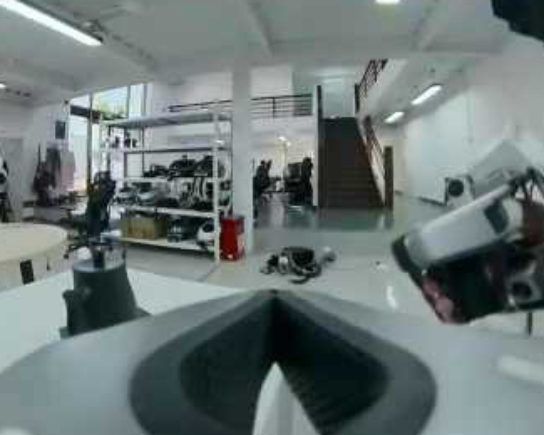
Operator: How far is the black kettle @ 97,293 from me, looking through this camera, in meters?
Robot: Its depth is about 0.407 meters.
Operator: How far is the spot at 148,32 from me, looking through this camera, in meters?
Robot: Its depth is about 2.403 meters.
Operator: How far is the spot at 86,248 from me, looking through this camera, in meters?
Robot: Its depth is about 3.078 meters.
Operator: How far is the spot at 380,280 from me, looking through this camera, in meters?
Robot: Its depth is about 2.495 meters.
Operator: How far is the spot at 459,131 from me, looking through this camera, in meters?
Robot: Its depth is about 3.833 meters.
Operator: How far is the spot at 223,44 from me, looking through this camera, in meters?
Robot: Its depth is about 2.910 meters.
